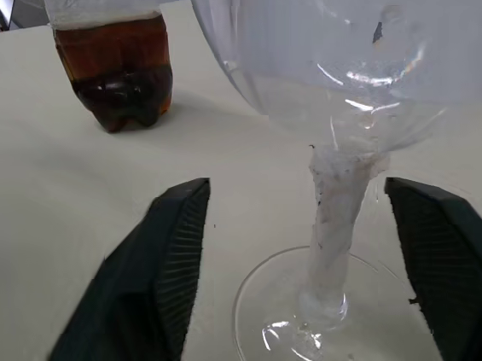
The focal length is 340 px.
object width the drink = 0.070m
